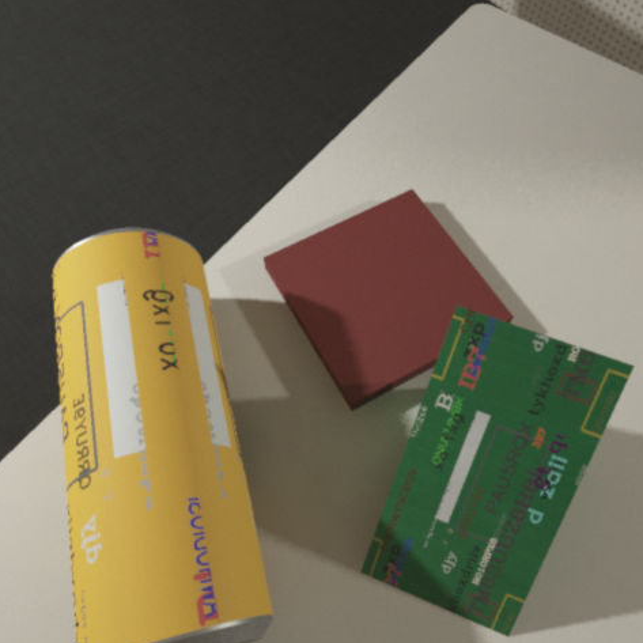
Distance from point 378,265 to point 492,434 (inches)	3.6
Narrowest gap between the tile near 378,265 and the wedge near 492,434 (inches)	0.2
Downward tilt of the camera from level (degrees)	63
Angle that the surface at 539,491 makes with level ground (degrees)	43
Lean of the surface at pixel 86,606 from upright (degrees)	45
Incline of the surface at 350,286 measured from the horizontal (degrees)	0
